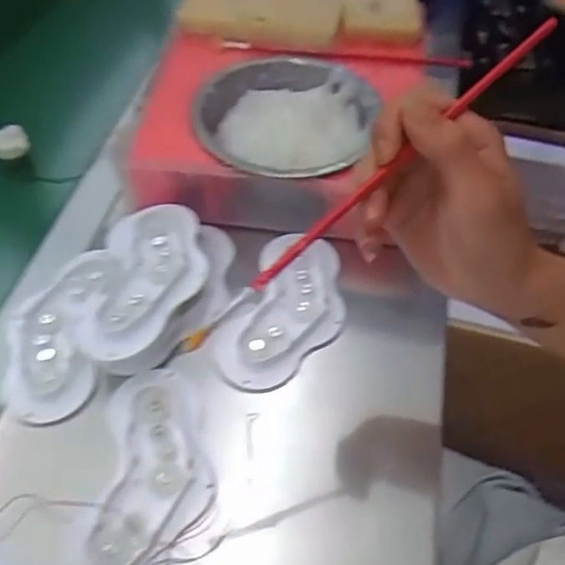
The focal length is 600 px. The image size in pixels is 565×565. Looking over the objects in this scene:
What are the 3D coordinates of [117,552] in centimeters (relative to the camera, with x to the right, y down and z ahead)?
(-9.6, 15.6, 34.9)

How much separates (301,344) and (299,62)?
280 mm

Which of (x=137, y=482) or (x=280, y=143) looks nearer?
(x=137, y=482)

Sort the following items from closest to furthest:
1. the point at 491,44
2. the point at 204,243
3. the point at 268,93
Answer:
1. the point at 204,243
2. the point at 268,93
3. the point at 491,44

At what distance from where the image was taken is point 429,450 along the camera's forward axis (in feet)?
1.883

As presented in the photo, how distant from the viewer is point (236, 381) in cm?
43.0

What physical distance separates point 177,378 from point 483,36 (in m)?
0.904

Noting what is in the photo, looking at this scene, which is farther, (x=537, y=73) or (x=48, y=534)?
(x=537, y=73)

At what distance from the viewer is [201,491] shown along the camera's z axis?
0.378m

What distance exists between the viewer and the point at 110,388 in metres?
0.428

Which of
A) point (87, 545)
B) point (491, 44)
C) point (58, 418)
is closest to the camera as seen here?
point (87, 545)

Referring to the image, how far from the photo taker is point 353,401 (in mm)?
568

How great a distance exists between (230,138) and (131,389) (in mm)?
235

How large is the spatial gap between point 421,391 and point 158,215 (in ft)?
0.992

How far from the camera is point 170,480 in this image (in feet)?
1.249

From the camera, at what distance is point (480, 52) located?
1.044 m

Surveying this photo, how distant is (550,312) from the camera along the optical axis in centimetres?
34.1

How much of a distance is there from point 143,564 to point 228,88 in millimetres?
395

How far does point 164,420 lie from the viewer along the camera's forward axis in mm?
404

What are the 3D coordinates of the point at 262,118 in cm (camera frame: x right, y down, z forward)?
(-1.9, -14.8, 54.4)

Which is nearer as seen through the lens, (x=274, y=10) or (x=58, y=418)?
(x=58, y=418)

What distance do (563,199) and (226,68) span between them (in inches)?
23.28

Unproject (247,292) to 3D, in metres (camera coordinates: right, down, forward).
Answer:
(-0.016, 0.004, 0.270)
